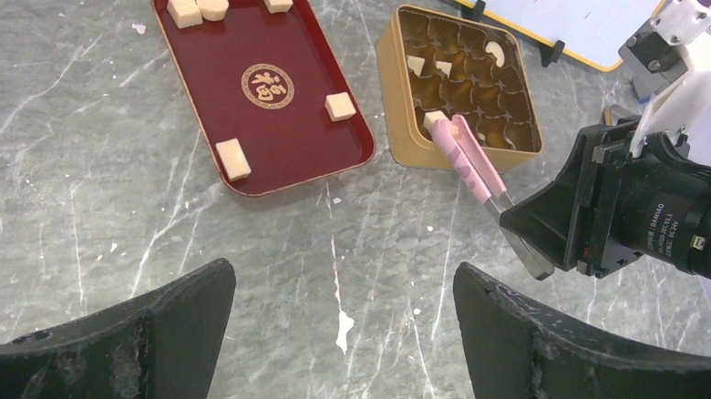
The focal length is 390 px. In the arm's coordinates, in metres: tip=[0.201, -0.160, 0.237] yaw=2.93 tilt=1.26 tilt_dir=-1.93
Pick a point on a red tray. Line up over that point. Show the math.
Red tray: at (301, 148)
Going straight down, the gripper lands at: (241, 319)
Offset right in the image: about 0.041 m
Offset up in the image: about 0.176 m
Image right, in the arm's axes = (cos(yaw), sin(yaw)) = (cos(2.93), sin(2.93)) = (-0.978, 0.210)
Image up, in the arm's axes = (-sin(yaw), cos(yaw)) = (-0.210, -0.978)
Move = offset right * image right + offset up * image up = 0.041 * (-0.978, 0.210) + 0.176 * (-0.210, -0.978) = (-0.077, -0.164) m
Goal = tip + move = (0.201, -0.160) + (-0.077, -0.164) = (0.124, -0.324) m
Distance to move = sqrt((-0.077)^2 + (-0.164)^2) = 0.181 m
Lined up before the move (within 0.02 m)? 0.181 >= 0.02, so no
